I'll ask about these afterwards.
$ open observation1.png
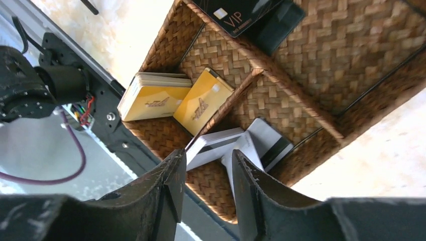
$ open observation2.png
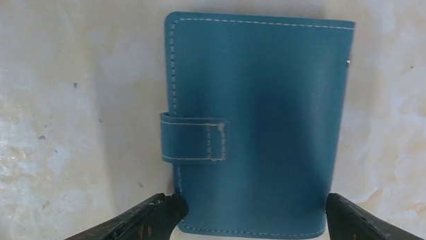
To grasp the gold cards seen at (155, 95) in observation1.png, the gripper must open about 0.085 meters.
